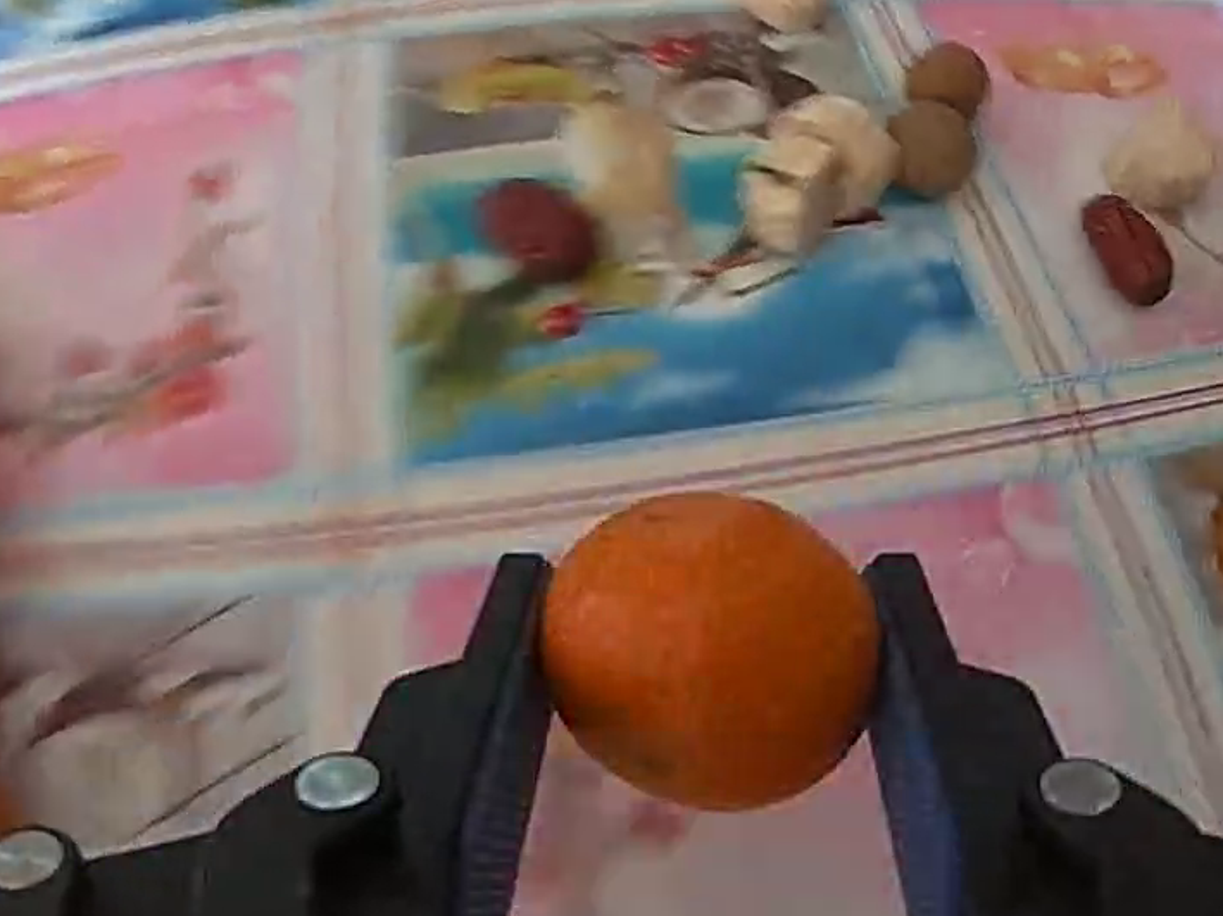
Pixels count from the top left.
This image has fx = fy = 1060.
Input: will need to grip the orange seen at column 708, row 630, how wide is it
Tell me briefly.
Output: I'd estimate 3.3 centimeters.
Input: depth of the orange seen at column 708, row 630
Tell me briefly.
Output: 9.3 centimeters.
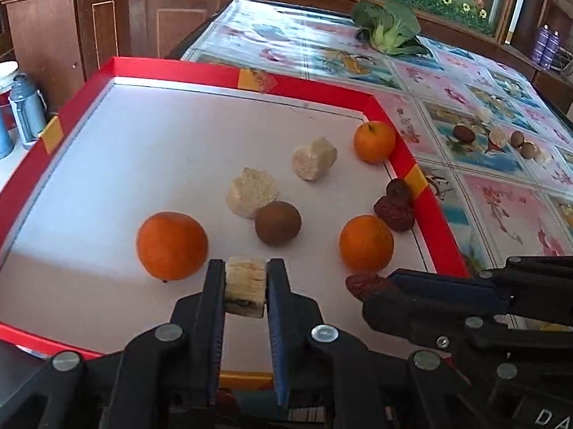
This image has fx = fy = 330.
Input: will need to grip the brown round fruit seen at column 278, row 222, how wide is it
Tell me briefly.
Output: I'd estimate 2.6 centimeters.
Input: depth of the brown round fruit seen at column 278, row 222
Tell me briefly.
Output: 17.2 centimeters.
